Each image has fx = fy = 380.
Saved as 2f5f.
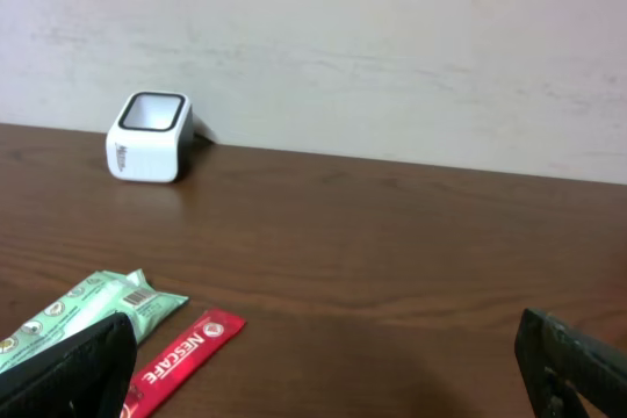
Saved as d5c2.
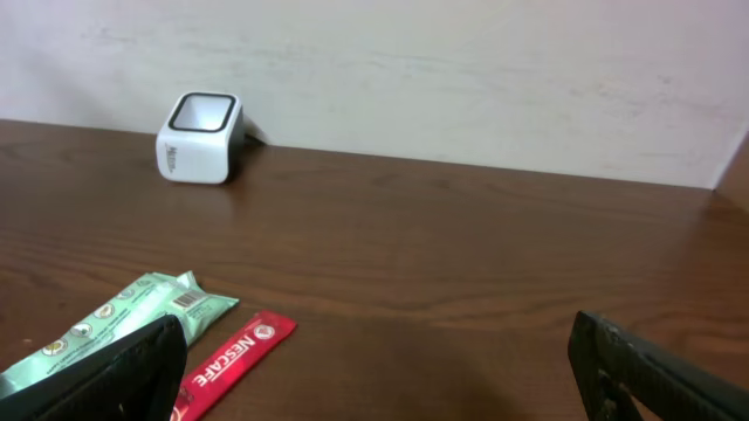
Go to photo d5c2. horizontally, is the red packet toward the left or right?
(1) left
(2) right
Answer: (1) left
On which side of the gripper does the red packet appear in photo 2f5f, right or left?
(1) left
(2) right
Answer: (1) left
